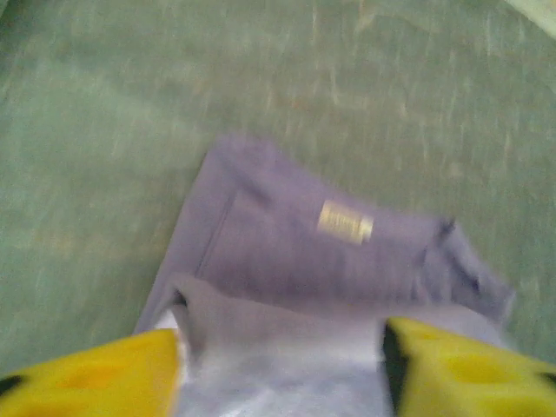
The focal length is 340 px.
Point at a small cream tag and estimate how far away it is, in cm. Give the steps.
Position in the image: (346, 221)
Endpoints: (339, 239), (352, 207)
Span in the image = √((352 − 339)² + (239 − 207)²) = 35 px
Physical span ≈ 2.6 cm
Depth = focal length × physical span ÷ span in the image = 340 × 2.6 ÷ 35 = 25.3 cm
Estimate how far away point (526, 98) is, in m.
0.299
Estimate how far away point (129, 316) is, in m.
0.221
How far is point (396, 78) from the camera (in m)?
0.263
